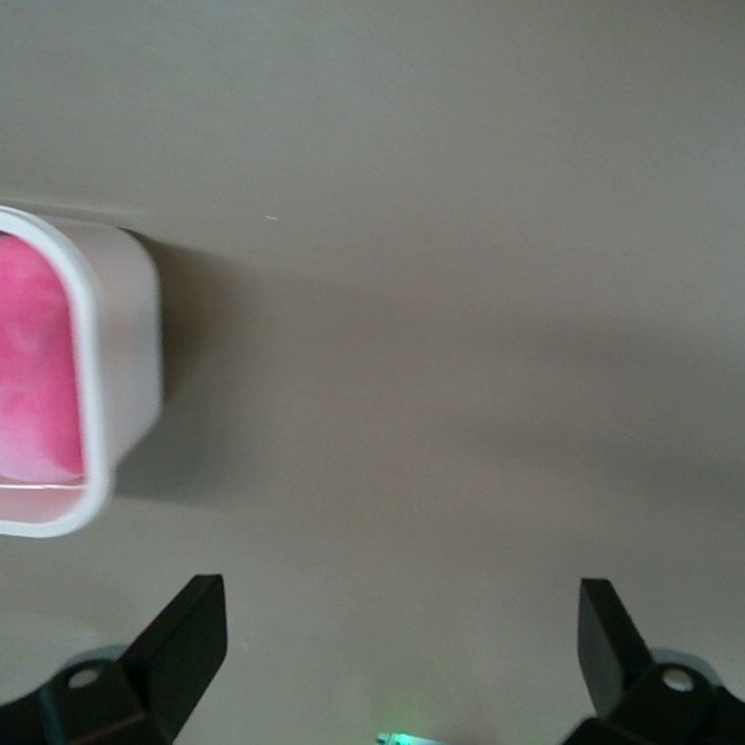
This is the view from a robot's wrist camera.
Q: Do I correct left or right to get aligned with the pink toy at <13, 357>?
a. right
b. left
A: b.
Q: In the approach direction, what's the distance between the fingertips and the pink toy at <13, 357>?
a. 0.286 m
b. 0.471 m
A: a.
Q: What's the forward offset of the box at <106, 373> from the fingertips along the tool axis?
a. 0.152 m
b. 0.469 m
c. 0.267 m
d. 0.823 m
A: c.
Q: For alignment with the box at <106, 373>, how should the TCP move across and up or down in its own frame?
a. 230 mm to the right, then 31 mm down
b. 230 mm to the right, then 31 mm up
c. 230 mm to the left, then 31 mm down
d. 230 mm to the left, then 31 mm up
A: d.
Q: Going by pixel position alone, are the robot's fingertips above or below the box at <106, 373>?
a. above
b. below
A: b.
